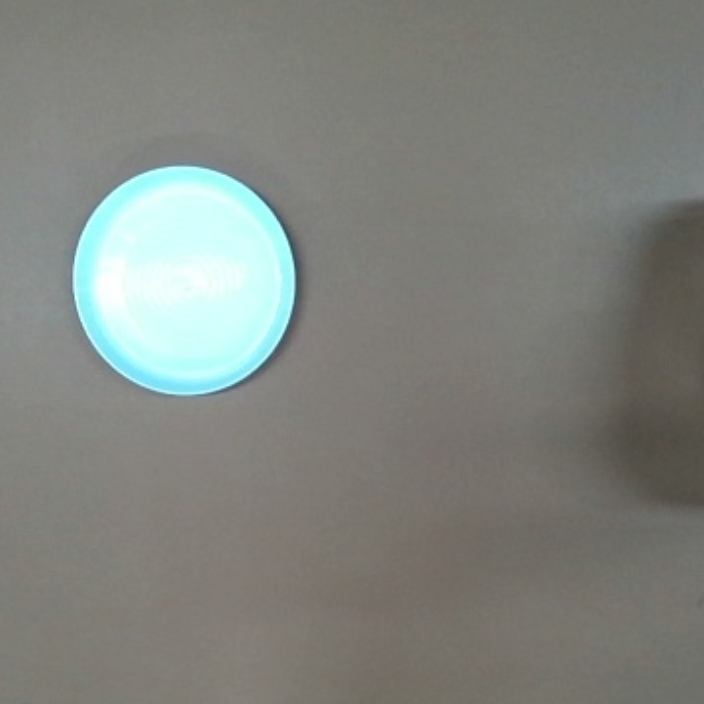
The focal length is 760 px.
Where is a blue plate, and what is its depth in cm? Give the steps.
Position in the image: (183, 271)
Endpoints: (104, 201), (264, 360)
Size in pixels = √((264 − 104)² + (360 − 201)²) = 226 px
True size ≈ 18.4 cm
Distance = focal length × true size / size in pixels = 760 × 18.4 / 226 = 61.9 cm
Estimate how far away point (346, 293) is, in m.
0.64
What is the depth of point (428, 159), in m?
0.62
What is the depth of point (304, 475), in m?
0.67
